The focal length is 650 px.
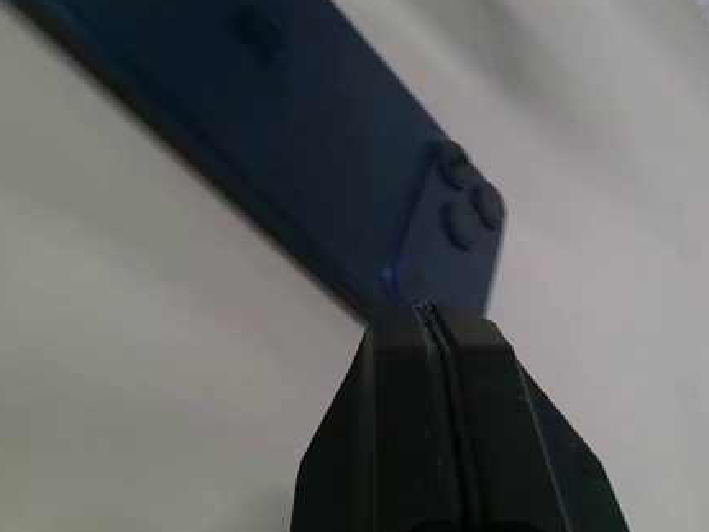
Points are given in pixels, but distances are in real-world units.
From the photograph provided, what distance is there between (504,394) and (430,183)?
138 millimetres

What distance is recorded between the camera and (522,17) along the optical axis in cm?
32.1

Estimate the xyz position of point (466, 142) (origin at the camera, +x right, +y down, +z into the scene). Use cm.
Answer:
(4.1, -4.6, 23.9)

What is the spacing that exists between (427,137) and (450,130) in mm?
30

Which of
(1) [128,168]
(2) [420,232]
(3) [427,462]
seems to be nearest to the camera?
(3) [427,462]

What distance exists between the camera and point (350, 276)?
0.161 m

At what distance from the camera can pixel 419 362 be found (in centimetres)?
7.1

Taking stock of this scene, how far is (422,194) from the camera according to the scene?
0.640ft

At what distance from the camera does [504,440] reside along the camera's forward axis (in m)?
0.063

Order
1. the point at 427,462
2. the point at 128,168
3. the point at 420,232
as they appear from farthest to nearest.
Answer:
the point at 420,232
the point at 128,168
the point at 427,462

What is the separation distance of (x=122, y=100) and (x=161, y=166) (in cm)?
1.6

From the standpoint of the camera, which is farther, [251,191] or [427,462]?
[251,191]

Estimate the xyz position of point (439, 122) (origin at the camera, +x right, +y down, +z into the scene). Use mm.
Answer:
(30, -51, 231)

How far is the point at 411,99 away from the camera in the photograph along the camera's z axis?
0.209m

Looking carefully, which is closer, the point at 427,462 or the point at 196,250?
the point at 427,462

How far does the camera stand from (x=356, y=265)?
164 millimetres

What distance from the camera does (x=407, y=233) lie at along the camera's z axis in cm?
18.2

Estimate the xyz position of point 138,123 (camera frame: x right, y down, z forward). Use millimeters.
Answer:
(-47, -31, 141)

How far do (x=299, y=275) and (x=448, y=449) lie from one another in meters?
0.102

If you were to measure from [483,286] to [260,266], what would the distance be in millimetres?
79

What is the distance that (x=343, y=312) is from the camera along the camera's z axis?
167mm

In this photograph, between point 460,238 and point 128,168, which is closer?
point 128,168
